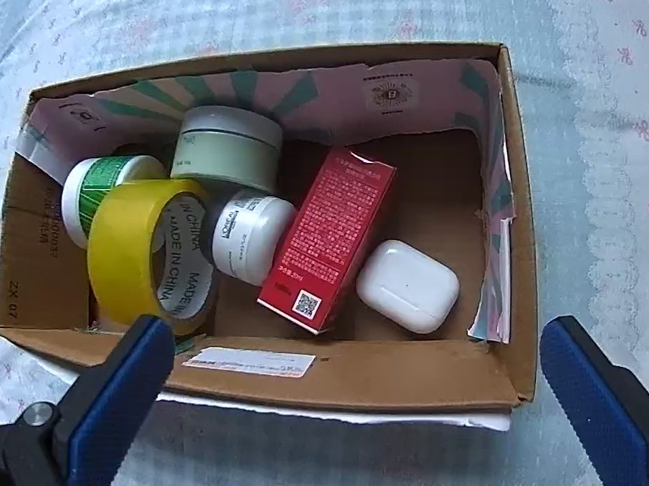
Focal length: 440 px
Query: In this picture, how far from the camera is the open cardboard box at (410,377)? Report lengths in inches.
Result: 7.2 inches
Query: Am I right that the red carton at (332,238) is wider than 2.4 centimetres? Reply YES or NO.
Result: YES
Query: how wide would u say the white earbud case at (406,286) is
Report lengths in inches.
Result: 2.2 inches
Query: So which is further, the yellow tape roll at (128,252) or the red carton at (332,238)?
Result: The red carton
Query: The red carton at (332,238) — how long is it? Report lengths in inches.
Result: 3.9 inches
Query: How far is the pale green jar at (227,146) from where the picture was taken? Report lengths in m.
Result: 0.234 metres
